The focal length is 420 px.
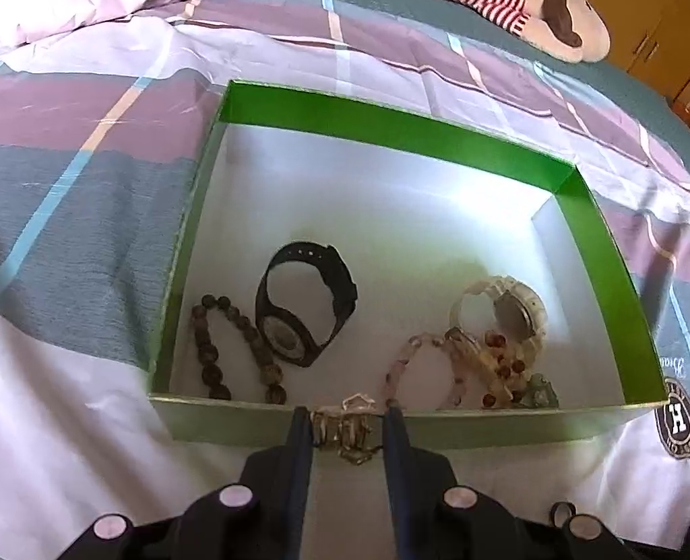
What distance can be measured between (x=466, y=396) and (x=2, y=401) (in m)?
0.265

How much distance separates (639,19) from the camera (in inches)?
36.30

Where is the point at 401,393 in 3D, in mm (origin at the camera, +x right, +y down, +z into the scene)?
(32, 63, 226)

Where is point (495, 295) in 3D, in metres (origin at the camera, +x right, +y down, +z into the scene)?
(0.099, 0.009, 0.260)

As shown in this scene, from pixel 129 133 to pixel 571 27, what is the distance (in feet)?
3.150

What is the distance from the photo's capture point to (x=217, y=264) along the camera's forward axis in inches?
9.57

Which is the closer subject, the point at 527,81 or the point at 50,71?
the point at 50,71

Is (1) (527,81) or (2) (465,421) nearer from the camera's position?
(2) (465,421)

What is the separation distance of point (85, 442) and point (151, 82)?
1.077ft

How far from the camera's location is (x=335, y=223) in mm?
285

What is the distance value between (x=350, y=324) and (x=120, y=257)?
5.82 inches

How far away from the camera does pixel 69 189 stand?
0.247m

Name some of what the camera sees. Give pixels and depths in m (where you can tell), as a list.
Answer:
- green box [412, 136]: 0.279 m
- black watch [304, 305]
- pale link bracelet [345, 431]
- white watch [506, 307]: 0.256 m

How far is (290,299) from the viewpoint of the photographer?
243 millimetres

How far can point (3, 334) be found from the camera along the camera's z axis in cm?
17.0

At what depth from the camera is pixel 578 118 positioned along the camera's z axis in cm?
57.0

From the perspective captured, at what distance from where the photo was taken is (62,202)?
239 mm

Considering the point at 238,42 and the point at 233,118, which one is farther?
the point at 238,42
